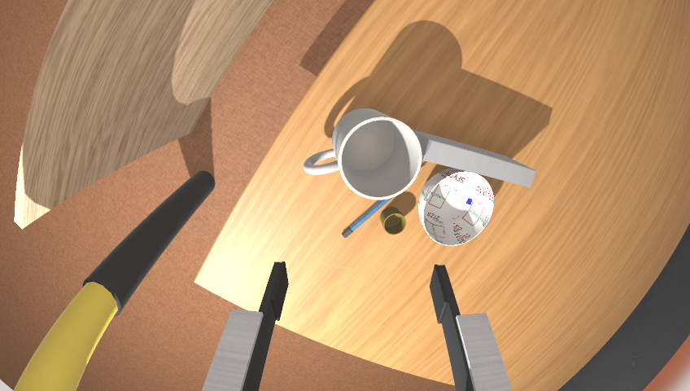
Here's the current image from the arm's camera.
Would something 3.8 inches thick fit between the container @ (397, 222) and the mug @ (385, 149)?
No
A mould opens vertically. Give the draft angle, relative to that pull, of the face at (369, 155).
About 90 degrees
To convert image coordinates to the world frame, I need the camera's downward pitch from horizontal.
About 69 degrees
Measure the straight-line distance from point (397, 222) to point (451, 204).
About 3.4 inches
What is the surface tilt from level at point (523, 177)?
About 0 degrees
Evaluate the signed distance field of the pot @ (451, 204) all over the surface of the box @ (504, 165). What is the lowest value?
About 0.2 inches
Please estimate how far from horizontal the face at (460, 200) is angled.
About 0 degrees
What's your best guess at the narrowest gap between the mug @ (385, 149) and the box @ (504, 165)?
About 0.4 inches
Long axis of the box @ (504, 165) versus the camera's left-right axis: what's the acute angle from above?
About 13 degrees
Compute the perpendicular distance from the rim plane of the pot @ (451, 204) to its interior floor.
About 1.7 inches
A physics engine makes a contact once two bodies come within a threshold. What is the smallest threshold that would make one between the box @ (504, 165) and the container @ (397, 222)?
About 3.3 inches
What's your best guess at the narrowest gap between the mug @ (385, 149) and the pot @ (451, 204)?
About 2.1 inches
